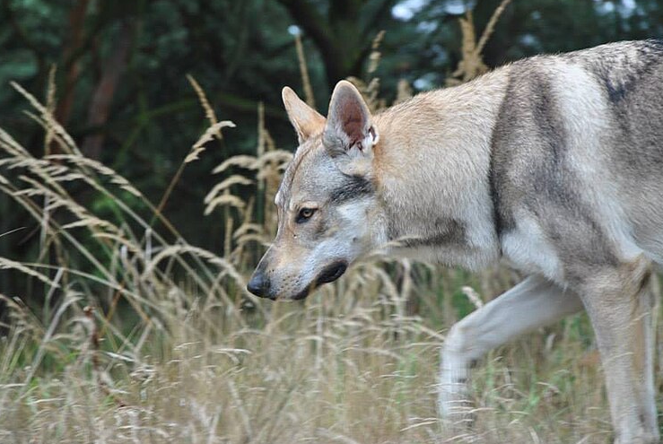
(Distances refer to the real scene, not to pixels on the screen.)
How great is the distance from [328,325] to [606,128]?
3.01 meters

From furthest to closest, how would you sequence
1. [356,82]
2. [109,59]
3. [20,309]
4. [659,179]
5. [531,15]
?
1. [109,59]
2. [531,15]
3. [356,82]
4. [20,309]
5. [659,179]

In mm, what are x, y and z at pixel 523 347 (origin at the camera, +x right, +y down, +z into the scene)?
(1082, 708, 10785)

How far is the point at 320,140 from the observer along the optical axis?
9.13m

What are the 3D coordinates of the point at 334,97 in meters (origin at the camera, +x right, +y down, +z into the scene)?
(0.01, -0.56, 8.57)

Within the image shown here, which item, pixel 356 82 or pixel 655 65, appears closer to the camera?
pixel 655 65

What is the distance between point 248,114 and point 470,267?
9.12 m

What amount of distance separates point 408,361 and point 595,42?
671cm

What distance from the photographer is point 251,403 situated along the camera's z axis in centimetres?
772

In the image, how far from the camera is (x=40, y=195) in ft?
59.3

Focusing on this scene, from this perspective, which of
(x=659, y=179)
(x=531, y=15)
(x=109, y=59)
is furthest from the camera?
(x=109, y=59)

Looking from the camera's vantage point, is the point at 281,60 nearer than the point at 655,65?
No

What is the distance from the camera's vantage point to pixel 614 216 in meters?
8.06

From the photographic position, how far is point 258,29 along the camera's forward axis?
1852 centimetres

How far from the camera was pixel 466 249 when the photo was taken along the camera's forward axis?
891cm

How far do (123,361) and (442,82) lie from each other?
27.5ft

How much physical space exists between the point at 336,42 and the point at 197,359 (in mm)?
9069

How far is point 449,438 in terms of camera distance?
7.72m

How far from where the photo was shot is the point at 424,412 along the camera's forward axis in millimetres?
8691

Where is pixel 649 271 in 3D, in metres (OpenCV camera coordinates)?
(1.35, 0.21, 8.12)

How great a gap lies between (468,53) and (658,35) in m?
3.71

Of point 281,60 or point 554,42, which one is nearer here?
point 554,42

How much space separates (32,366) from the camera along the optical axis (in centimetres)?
895
